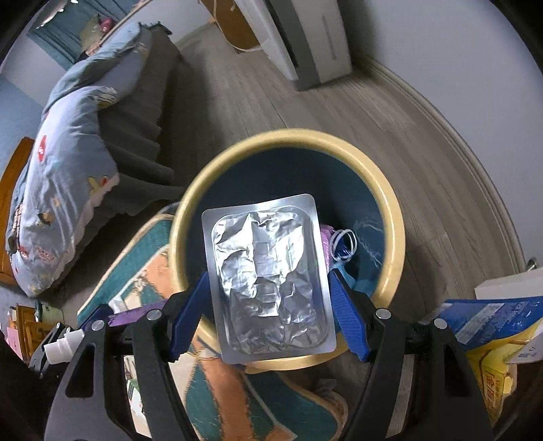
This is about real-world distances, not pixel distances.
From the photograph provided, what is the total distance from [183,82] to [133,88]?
2.192ft

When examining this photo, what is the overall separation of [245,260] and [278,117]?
61.6 cm

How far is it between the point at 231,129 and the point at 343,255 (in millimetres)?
565

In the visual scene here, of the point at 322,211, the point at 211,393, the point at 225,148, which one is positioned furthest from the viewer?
the point at 225,148

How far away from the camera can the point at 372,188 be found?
0.182 meters

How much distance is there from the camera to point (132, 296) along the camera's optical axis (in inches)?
11.46

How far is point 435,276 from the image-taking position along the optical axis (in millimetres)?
321

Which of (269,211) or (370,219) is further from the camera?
(370,219)

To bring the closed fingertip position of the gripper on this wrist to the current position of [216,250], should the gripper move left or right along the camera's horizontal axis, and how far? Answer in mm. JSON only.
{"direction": "left", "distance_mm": 31}

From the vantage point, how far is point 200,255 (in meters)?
0.268

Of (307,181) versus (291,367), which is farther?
(307,181)

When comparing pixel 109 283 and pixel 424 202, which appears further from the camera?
pixel 424 202

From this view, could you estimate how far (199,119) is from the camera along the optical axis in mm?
778

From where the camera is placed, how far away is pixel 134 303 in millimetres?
286

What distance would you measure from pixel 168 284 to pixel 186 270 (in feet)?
0.182

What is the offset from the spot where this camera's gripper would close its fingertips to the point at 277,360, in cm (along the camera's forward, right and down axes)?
(2.7, 0.6, 8.7)

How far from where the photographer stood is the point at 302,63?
0.512 m

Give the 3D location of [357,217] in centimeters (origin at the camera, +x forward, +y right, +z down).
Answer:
(26.9, 12.1, -0.7)

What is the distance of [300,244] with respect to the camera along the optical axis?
11.2cm

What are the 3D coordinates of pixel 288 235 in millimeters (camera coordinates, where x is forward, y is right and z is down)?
(113, 11, 7)

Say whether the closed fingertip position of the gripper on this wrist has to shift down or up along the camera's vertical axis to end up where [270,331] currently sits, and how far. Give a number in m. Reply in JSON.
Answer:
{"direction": "down", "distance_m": 0.027}

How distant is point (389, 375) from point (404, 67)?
25.69 inches

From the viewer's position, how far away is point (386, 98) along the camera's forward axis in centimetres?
49.0

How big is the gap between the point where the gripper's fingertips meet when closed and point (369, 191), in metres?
0.134

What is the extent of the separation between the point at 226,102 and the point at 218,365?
872 mm

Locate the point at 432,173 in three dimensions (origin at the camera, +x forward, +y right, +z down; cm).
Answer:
(38.3, 39.7, -11.9)

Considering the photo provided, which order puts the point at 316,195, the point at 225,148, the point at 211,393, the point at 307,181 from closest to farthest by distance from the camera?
the point at 211,393, the point at 307,181, the point at 316,195, the point at 225,148
